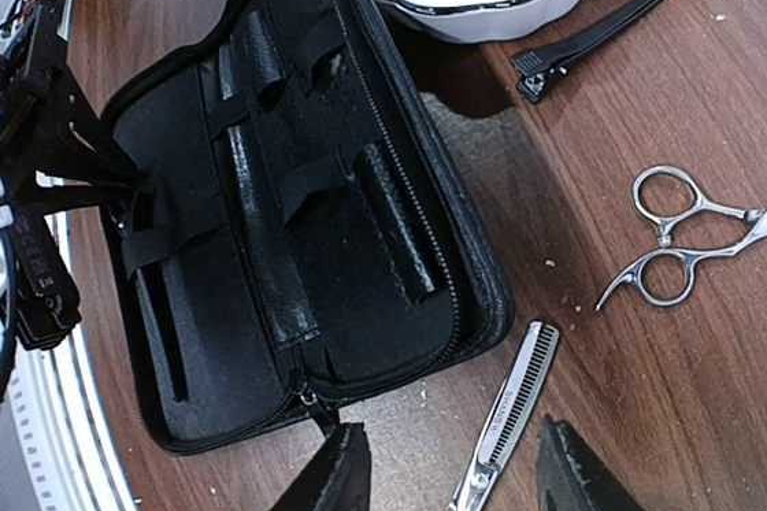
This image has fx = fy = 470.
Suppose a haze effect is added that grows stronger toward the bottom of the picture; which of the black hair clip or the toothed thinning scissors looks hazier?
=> The toothed thinning scissors
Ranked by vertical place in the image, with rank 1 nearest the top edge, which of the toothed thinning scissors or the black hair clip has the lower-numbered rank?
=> The black hair clip
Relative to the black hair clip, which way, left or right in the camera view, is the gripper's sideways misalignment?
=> Left
